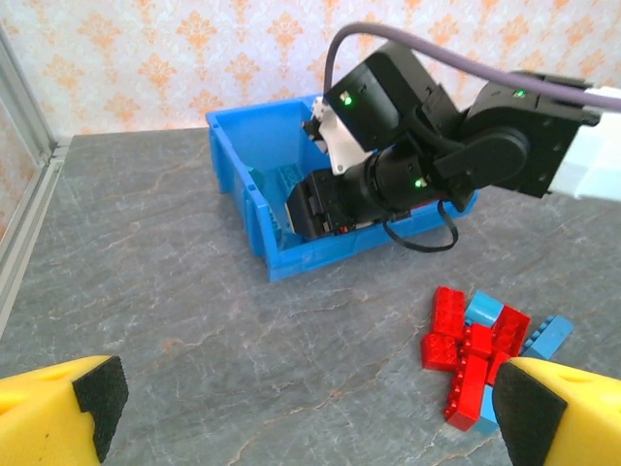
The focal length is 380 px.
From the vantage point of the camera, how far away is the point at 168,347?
0.401 meters

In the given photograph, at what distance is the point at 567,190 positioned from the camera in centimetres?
24.3

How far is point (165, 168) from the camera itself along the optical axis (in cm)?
60.9

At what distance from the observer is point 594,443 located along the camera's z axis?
0.064 meters

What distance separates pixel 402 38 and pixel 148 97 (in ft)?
1.831

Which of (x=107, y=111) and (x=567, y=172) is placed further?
(x=107, y=111)

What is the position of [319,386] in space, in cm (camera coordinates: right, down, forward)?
(1.4, 15.3, 38.1)

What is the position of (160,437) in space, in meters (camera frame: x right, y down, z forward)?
(-0.131, 0.183, 0.341)

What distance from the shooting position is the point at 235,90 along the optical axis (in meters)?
0.681

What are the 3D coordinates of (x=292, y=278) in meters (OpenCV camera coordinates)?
(-0.016, 0.055, 0.474)

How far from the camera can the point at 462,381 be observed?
364 millimetres

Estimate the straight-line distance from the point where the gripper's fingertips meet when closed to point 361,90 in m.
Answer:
0.231

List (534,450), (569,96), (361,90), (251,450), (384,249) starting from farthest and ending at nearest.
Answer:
1. (384,249)
2. (251,450)
3. (361,90)
4. (569,96)
5. (534,450)

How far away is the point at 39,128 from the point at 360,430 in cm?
68.4

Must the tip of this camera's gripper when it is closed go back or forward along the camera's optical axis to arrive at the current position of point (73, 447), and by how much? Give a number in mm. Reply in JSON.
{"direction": "back", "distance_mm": 19}

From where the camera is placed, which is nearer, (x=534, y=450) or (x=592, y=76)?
(x=534, y=450)

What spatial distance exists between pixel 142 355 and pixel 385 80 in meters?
0.349

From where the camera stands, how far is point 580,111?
222 mm

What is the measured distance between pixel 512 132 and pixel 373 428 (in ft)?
0.927

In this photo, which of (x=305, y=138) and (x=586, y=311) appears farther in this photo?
(x=305, y=138)

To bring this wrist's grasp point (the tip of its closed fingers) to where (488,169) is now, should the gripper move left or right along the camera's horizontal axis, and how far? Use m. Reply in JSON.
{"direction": "right", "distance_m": 0.118}

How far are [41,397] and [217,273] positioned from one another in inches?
16.08

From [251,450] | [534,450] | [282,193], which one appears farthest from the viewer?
[282,193]

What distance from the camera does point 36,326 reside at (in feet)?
1.339

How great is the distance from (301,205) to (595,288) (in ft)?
1.334

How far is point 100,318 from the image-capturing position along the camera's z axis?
0.419 meters

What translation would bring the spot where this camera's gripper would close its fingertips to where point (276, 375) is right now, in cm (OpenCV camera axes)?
(-3.1, 10.9, 29.4)
